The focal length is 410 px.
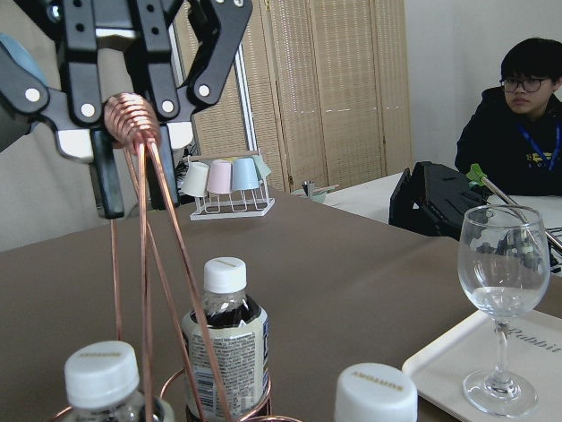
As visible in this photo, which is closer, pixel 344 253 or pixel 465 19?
pixel 344 253

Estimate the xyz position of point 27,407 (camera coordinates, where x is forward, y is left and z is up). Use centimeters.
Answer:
(51.4, 31.6, -24.4)

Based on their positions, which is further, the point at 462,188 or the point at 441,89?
the point at 441,89

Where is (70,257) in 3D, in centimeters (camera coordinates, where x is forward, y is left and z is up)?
(103.9, 52.8, -11.7)

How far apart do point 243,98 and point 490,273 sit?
118.0cm

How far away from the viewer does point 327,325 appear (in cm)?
59.4

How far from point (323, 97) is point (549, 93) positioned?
1.112 meters

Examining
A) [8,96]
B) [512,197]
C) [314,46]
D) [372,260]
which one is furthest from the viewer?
[314,46]

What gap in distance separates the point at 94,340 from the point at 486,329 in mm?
567

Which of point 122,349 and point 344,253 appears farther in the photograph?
point 344,253

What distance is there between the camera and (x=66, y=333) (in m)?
0.676

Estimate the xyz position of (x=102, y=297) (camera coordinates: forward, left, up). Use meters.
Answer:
(0.792, 0.341, -0.164)

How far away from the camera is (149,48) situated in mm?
165

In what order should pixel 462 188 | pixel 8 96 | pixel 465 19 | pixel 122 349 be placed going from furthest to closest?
pixel 465 19, pixel 462 188, pixel 122 349, pixel 8 96

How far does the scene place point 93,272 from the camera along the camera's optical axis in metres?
0.923

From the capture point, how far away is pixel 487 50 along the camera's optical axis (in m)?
2.579

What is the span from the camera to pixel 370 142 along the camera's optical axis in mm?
2438

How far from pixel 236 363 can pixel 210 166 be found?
0.937 m

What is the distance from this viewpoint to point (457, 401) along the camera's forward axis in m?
0.425

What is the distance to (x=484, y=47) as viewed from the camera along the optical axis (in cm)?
258.6

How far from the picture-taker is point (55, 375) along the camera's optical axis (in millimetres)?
569

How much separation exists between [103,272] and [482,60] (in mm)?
2624

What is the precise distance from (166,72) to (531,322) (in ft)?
1.815
